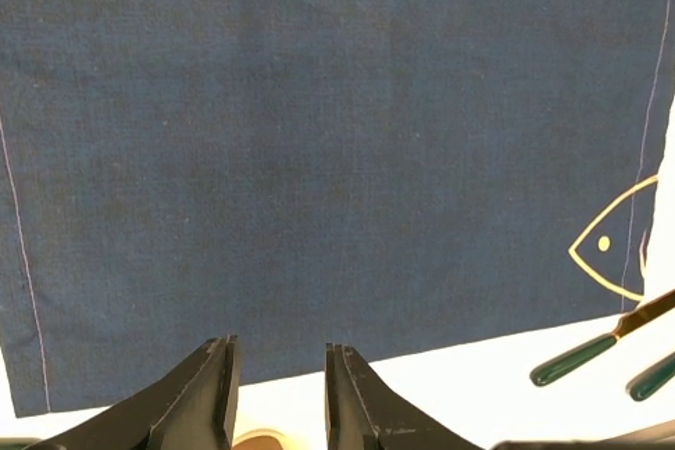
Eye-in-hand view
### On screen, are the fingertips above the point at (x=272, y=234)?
no

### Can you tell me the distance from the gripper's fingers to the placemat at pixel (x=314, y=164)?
roughly 198 millimeters

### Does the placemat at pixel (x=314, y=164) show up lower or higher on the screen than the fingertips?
higher

